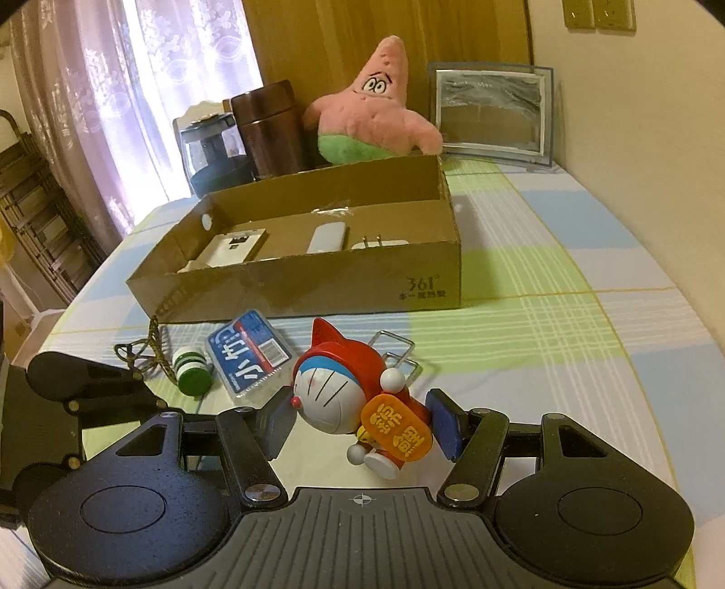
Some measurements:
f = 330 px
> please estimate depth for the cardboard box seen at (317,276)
26.8 cm
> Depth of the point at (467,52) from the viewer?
45.2 cm
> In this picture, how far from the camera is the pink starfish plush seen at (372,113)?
44.4 cm
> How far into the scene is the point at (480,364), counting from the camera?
23.4 cm
